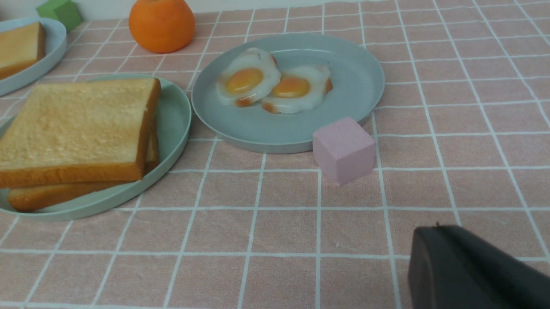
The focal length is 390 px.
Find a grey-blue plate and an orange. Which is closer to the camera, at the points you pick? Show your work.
Grey-blue plate: at (258, 131), depth ≈ 35.9 cm
Orange: at (161, 20), depth ≈ 45.1 cm
Depths: 35.9 < 45.1
Answer: grey-blue plate
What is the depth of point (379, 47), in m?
0.45
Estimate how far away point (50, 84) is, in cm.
36.2
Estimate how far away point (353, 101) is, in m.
0.37
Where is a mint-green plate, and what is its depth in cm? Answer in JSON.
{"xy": [100, 201], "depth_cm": 29.5}
